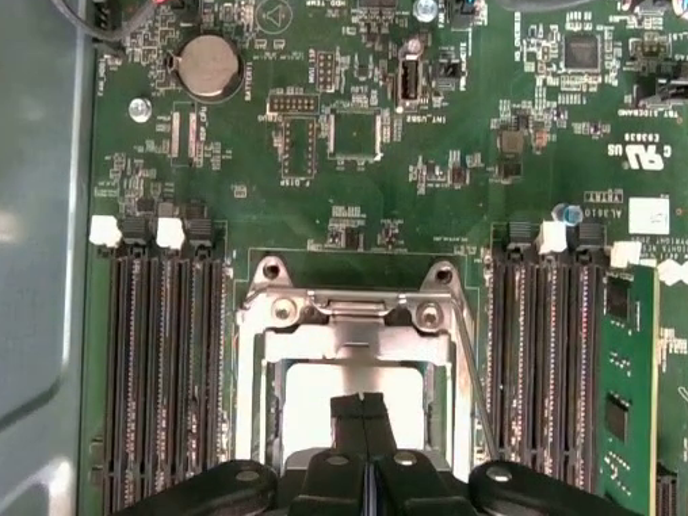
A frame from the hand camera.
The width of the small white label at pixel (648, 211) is 1.3 centimeters.
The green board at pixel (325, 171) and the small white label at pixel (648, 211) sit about 10.6 centimeters from each other.
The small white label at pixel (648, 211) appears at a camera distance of 17.3 centimeters.
